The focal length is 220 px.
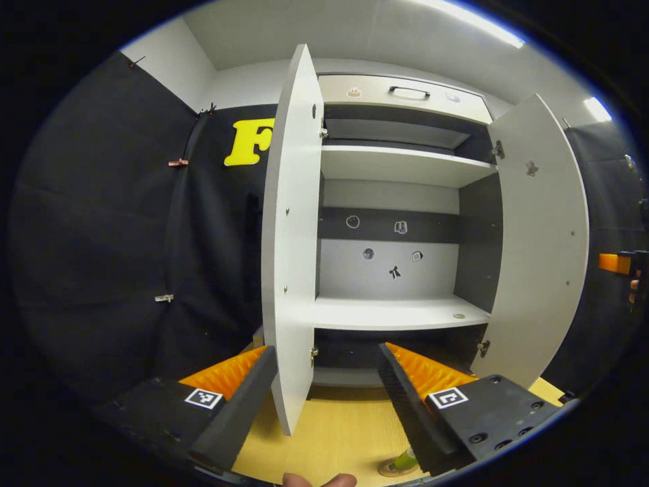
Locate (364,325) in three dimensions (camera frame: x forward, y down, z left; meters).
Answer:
(0.450, 0.210, -0.089)

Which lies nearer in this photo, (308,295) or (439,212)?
(308,295)

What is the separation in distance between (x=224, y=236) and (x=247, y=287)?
0.951 ft

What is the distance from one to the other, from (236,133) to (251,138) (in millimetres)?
101

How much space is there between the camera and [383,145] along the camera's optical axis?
2.333ft

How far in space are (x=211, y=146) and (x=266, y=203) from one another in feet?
3.372

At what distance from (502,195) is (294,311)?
0.579 metres

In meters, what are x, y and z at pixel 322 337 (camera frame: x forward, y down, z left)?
(0.709, 0.381, 0.009)

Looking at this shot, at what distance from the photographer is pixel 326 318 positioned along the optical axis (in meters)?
0.487

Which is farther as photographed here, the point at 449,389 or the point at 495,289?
the point at 495,289

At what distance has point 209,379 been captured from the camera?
0.084 m

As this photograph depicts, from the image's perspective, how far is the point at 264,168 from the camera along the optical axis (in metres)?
0.955

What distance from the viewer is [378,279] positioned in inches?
28.82

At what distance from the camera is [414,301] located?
643 mm

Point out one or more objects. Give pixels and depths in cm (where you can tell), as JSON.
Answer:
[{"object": "green-labelled bottle", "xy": [403, 461]}, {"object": "white cabinet", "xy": [395, 315], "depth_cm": 51.5}, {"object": "handle", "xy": [407, 91], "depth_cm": 42.5}]

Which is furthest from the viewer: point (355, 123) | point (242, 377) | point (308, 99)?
point (355, 123)

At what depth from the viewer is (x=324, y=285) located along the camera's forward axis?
0.755 m

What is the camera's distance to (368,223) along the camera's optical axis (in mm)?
736
